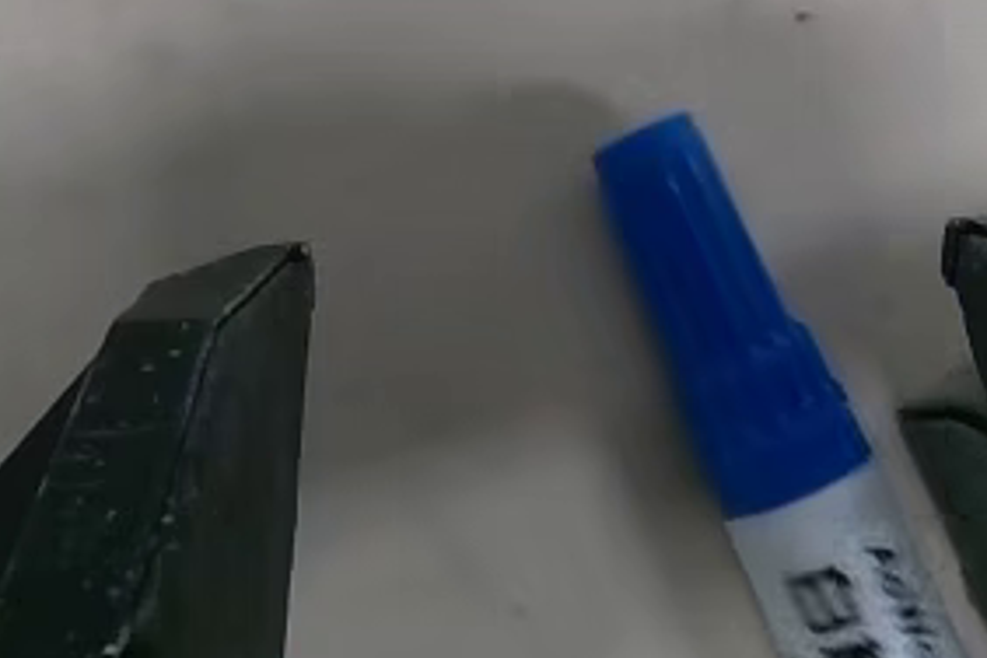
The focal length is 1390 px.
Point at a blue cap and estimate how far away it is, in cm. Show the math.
Location: (764, 404)
Edges: (635, 130), (804, 495)
Size in the image = sqrt((804 - 635)^2 + (495 - 130)^2) = 402 px
Physical size ≈ 3.2 cm
Depth = focal length * physical size / size in the image = 1390 * 3.2 / 402 = 11.1 cm
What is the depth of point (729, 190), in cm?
11.7
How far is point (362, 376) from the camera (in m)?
0.111
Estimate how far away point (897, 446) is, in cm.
11.8
